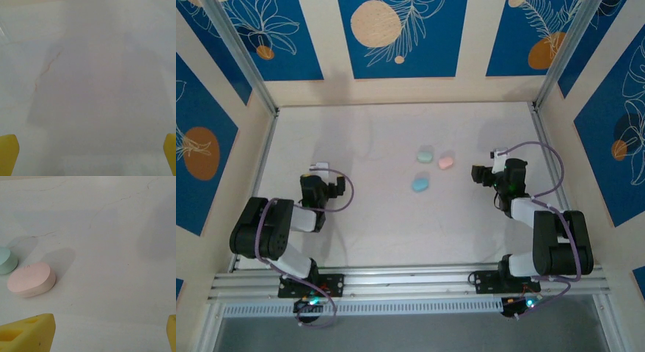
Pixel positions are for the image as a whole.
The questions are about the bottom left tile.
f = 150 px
forward reach from the jaw tips to the pink case located at (30,278) (millimetres) = 95
the pink case located at (30,278) horizontal side vs hand = left
